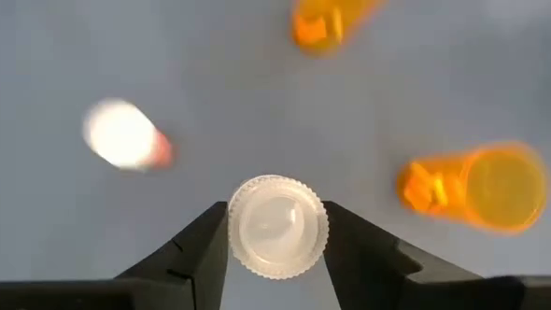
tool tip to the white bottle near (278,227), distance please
About 13 mm from the white bottle near (278,227).
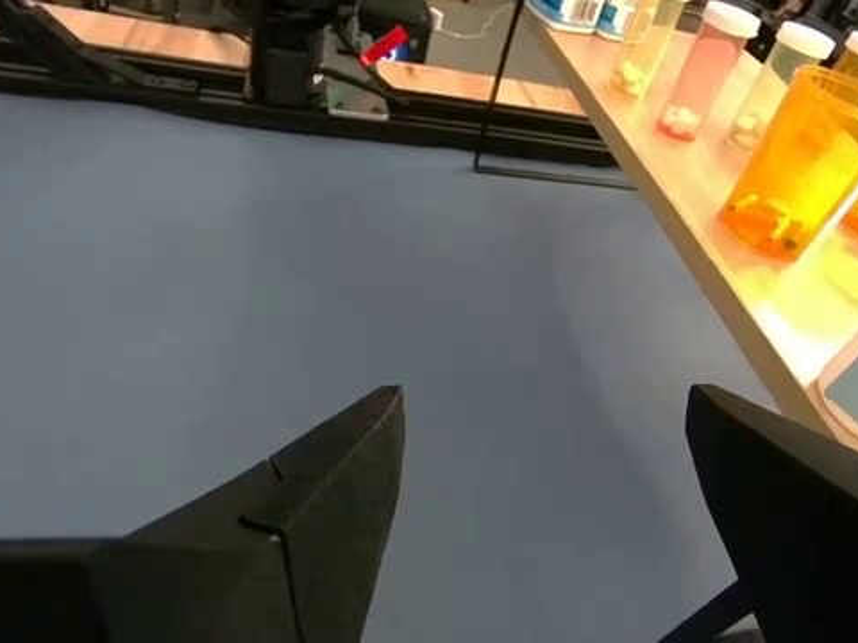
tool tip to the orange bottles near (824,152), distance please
About 166 mm from the orange bottles near (824,152).
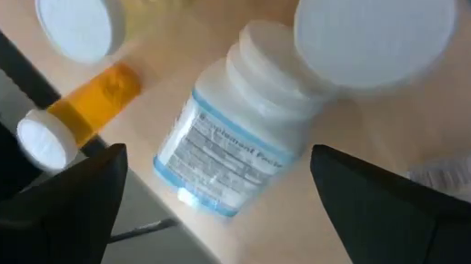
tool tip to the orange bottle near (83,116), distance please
About 67 mm from the orange bottle near (83,116).
